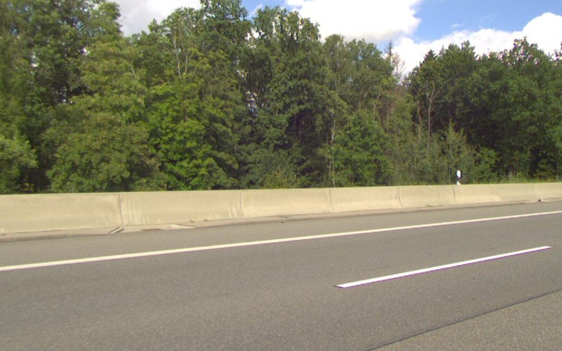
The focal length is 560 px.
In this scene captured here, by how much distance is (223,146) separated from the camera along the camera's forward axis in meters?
52.0

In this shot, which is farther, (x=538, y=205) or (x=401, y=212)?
(x=538, y=205)

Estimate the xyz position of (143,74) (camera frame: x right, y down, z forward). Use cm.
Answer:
(-1283, -912, 5198)

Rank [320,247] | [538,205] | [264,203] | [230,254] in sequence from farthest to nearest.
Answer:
[538,205]
[264,203]
[320,247]
[230,254]

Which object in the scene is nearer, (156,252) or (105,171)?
(156,252)

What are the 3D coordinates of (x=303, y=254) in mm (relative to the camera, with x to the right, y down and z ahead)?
(383, 1299, 9532)

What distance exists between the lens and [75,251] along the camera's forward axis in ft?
31.4

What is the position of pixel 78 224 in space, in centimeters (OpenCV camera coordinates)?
(-448, 103, 1232)

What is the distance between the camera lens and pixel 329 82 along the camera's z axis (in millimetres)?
70074

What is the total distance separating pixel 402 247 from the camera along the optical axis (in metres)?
10.4

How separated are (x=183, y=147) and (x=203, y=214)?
3337 cm

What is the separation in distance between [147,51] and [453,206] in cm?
3700

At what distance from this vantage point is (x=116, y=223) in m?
12.9

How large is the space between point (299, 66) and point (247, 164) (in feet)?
41.9

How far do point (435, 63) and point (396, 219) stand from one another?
66.2 m

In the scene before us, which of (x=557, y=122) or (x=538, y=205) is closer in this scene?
(x=538, y=205)

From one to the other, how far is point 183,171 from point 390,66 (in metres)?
37.9

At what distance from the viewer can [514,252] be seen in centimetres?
980

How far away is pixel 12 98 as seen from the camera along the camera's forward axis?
133 feet

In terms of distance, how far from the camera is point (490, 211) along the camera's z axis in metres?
19.2

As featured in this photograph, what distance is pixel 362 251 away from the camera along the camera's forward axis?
390 inches

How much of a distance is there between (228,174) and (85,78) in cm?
1615

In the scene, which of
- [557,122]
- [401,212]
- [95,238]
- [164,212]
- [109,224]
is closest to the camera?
[95,238]
